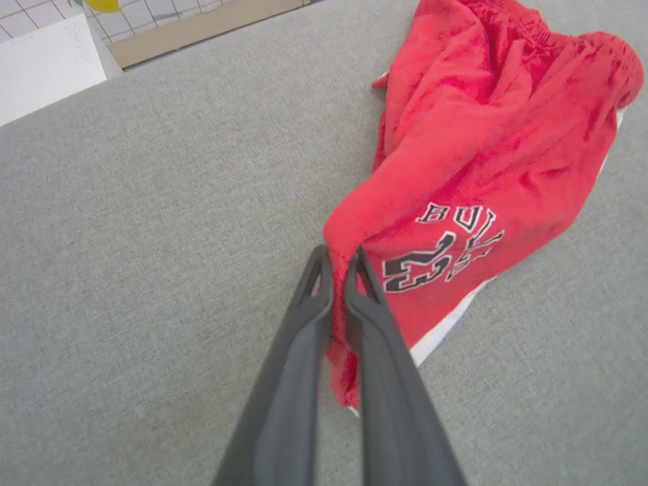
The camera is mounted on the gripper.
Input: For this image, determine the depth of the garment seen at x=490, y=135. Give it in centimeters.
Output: 17.4 centimeters
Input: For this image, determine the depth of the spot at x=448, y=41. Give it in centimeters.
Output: 24.4 centimeters
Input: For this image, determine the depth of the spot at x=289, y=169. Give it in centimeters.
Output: 23.4 centimeters
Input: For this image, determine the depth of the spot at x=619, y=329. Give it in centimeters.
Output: 20.9 centimeters
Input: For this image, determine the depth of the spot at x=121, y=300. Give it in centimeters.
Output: 20.4 centimeters
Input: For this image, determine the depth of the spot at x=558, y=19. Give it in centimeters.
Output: 29.6 centimeters
